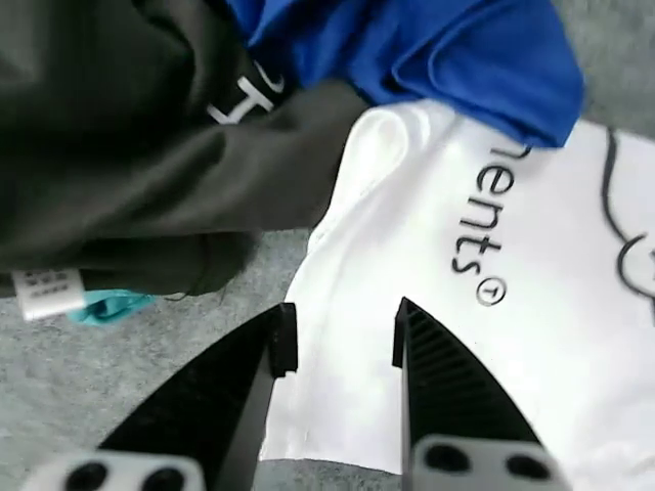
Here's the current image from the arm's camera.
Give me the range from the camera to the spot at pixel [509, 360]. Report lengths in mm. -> 187
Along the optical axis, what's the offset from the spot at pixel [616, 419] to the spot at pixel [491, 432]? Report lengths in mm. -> -106
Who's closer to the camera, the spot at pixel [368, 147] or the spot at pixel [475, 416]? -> spot at pixel [475, 416]
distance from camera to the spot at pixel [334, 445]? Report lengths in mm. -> 198
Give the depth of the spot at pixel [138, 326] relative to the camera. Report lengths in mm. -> 192
